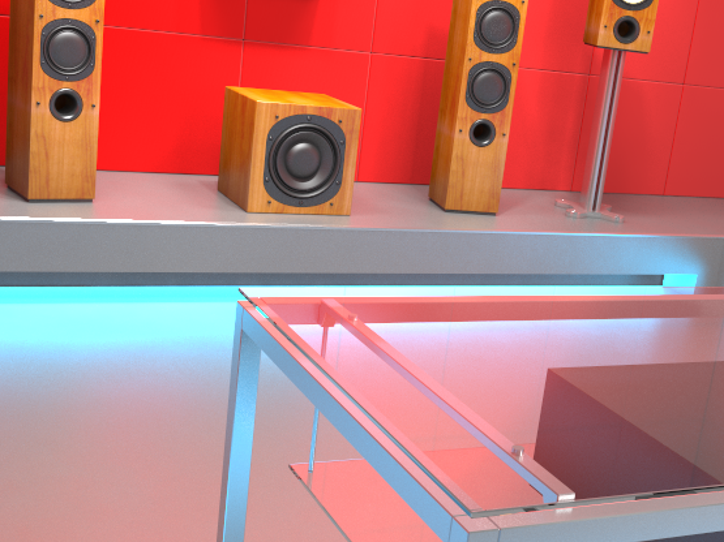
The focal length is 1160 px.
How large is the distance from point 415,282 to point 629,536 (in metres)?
3.26

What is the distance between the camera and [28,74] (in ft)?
11.4

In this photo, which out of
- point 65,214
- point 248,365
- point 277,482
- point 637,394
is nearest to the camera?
point 637,394

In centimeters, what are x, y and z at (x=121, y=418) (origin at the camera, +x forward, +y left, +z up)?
(266, 54, -34)

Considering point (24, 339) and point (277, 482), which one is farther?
point (24, 339)

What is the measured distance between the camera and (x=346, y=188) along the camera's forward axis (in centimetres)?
387

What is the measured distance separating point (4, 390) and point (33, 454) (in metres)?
0.37

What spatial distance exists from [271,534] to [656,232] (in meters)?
2.52

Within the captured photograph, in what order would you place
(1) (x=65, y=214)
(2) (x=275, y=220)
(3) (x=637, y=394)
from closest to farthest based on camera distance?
(3) (x=637, y=394)
(1) (x=65, y=214)
(2) (x=275, y=220)

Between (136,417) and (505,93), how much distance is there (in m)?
1.99

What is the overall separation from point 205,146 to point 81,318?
115cm

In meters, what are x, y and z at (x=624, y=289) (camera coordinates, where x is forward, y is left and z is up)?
(1.45, -0.33, -0.02)

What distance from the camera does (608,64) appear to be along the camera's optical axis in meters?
4.29

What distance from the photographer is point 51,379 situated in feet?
9.34

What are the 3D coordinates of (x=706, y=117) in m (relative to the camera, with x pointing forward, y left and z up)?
(5.12, -1.55, 0.69)

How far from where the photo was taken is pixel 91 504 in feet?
7.33

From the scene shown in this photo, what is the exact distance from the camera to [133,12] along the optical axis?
407 cm

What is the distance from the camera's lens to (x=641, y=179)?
200 inches

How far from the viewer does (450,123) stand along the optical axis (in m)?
4.14

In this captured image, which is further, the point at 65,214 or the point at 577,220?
the point at 577,220

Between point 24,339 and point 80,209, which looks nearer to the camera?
point 24,339

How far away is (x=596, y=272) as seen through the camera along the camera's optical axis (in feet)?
13.6

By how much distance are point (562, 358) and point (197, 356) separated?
208cm
